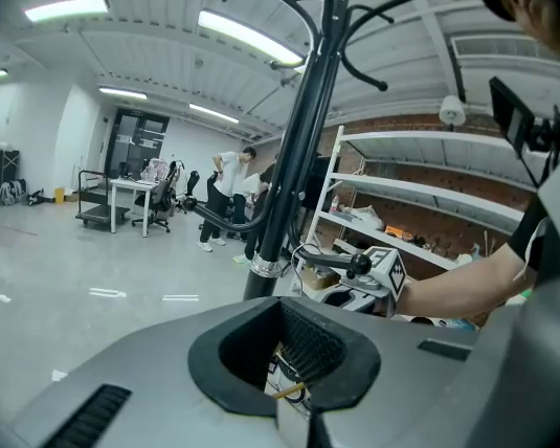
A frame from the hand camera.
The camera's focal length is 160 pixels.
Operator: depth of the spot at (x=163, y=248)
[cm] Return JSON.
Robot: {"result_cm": 180.2}
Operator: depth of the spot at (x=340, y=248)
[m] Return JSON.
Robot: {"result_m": 1.797}
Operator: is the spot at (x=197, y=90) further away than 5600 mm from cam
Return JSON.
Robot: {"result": false}
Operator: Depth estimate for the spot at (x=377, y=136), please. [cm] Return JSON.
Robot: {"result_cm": 119.8}
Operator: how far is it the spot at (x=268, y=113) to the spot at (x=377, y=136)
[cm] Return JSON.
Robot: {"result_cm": 303.2}
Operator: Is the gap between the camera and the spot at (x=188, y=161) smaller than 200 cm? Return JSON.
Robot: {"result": false}
